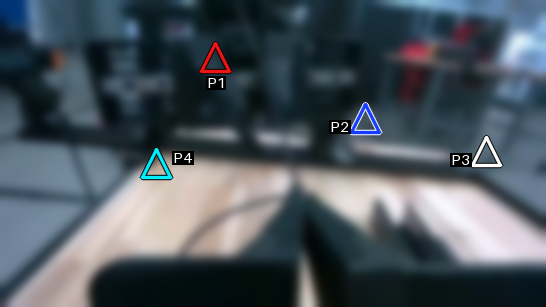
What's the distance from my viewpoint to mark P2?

~3459mm

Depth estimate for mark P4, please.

~545mm

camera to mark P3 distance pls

~2950mm

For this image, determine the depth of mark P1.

~174mm

